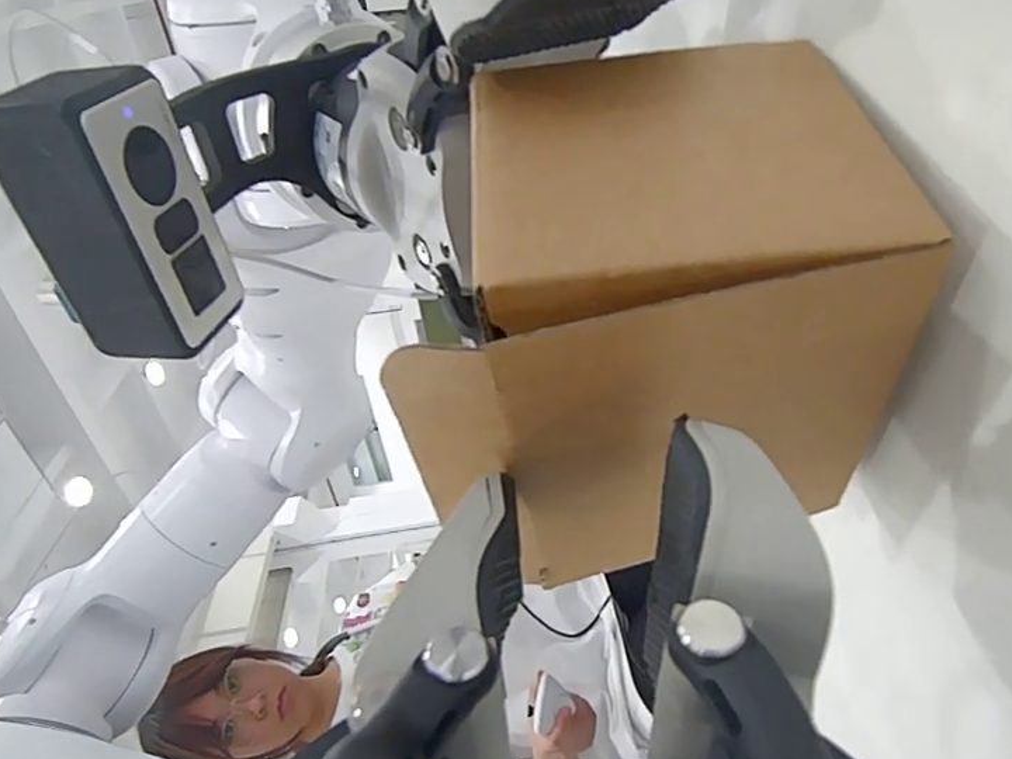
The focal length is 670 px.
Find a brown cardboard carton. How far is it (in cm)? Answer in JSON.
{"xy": [700, 235], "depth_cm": 11.5}
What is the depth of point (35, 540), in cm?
456.1
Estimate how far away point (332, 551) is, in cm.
619.7
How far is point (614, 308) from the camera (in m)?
0.11
